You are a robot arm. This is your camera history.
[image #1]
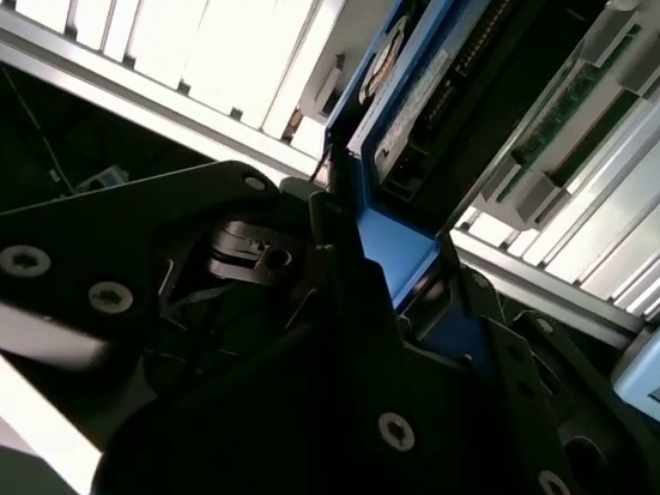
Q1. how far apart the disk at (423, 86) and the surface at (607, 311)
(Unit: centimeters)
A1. Close to 38.4 centimetres.

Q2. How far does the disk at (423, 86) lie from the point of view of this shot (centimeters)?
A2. It's about 12.5 centimetres away.

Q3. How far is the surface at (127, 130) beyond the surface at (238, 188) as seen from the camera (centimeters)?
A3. About 108.5 centimetres further away.

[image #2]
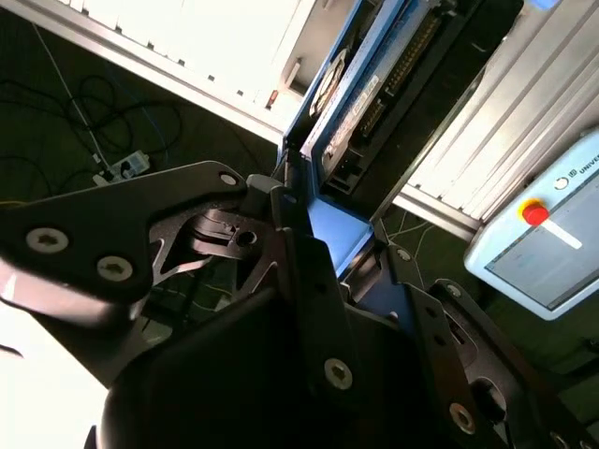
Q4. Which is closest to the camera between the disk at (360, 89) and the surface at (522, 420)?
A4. That would be the surface at (522, 420).

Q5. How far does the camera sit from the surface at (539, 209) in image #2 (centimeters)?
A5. I'd say 48.6 centimetres.

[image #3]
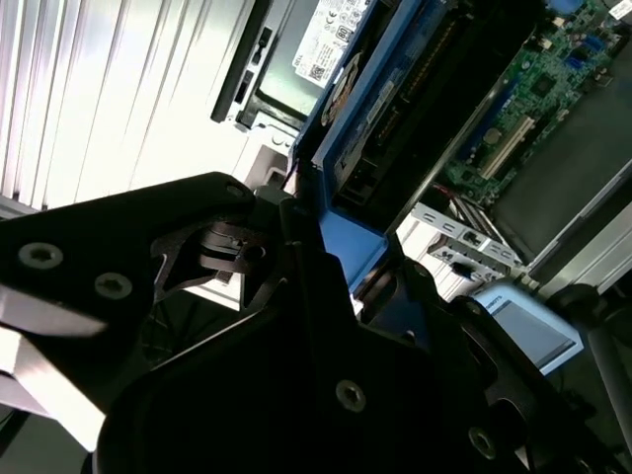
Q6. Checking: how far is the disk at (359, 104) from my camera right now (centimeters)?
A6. I'd say 14.3 centimetres.

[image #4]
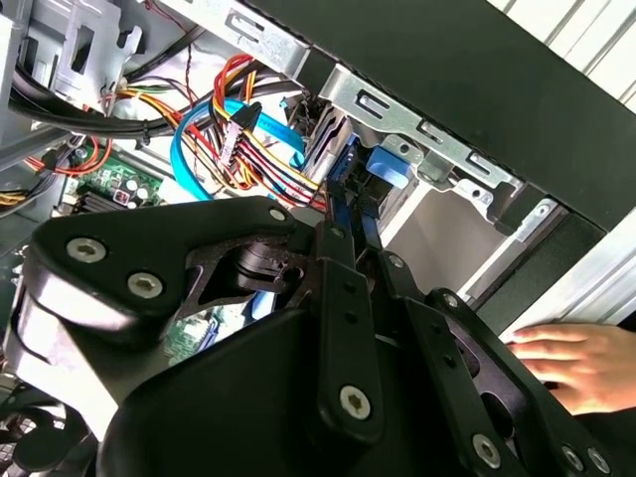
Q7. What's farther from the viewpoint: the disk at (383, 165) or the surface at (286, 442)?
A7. It would be the disk at (383, 165).

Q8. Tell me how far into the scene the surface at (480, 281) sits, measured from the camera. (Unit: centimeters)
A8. Estimated at 16.7 centimetres.

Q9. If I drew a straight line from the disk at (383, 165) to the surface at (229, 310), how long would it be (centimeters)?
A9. approx 26.1 centimetres

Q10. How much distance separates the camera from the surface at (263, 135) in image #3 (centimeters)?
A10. It's about 31.9 centimetres away.

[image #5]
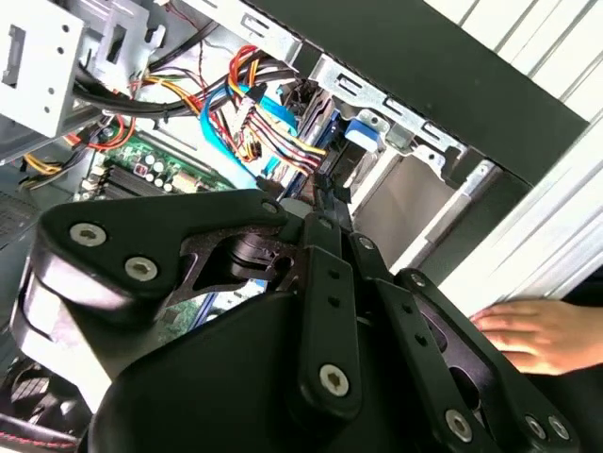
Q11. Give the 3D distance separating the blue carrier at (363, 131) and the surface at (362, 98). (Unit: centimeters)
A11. It's about 1.9 centimetres.

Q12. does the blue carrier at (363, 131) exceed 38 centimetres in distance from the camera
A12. No

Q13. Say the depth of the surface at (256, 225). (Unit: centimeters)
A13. Estimated at 10.6 centimetres.

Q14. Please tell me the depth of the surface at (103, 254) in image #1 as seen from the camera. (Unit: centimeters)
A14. It's about 7.4 centimetres away.

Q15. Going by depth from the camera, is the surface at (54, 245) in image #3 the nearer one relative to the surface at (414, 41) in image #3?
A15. Yes

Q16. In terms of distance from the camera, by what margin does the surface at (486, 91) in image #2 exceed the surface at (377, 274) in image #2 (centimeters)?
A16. 33.9 centimetres.

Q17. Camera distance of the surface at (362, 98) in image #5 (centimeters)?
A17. 16.8 centimetres or so.

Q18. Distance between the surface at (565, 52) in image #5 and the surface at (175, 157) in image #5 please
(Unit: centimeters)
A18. Around 34.9 centimetres, point to point.

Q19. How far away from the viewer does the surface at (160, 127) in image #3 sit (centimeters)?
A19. Maybe 48.9 centimetres.

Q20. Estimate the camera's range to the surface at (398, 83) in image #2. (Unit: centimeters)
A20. It's roughly 11.6 centimetres from the lens.

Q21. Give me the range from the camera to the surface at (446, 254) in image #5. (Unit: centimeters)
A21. Depth: 20.0 centimetres.

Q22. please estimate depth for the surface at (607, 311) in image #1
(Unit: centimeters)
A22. 41.9 centimetres.

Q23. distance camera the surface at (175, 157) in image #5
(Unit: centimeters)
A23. I'd estimate 34.6 centimetres.

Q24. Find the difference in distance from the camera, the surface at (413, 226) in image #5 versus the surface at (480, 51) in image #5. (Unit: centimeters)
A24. About 10.0 centimetres further away.

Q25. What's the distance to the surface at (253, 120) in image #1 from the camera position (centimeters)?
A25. Roughly 34.2 centimetres.

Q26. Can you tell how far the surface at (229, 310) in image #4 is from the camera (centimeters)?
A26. The depth is 36.7 centimetres.

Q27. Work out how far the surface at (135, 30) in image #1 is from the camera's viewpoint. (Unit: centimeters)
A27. Its depth is about 31.3 centimetres.

